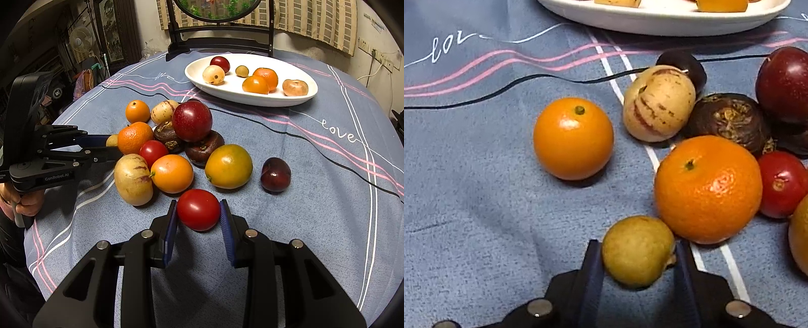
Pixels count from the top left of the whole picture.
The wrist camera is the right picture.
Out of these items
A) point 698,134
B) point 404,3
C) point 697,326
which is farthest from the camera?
point 404,3

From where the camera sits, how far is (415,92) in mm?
202

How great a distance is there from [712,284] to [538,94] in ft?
0.481

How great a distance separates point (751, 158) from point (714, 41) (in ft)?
0.479

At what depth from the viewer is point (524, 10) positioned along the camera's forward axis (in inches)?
10.30

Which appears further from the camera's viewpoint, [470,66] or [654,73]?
[470,66]

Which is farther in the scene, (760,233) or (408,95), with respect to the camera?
(408,95)

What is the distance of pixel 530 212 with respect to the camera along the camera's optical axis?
0.144 m

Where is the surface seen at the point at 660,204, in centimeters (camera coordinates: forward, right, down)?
(12.1, 2.1, 1.6)

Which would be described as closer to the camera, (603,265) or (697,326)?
(697,326)

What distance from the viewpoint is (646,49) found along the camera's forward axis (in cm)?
21.9

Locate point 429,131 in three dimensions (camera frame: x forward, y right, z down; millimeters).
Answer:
(175, -109, -20)

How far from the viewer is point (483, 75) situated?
8.08 inches

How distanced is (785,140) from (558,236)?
4.97 inches

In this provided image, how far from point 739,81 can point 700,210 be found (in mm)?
126

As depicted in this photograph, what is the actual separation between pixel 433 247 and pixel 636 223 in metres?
0.092

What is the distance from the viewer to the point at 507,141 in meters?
0.171

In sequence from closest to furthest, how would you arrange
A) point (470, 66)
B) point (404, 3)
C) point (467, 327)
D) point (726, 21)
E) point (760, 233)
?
point (467, 327), point (760, 233), point (726, 21), point (470, 66), point (404, 3)

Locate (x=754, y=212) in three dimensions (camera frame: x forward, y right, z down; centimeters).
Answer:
(11.4, 5.8, 1.9)

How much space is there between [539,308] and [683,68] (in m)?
0.150

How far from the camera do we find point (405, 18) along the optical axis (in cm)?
30.5

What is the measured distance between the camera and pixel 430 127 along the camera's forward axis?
17.8 cm

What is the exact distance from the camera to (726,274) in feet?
0.399
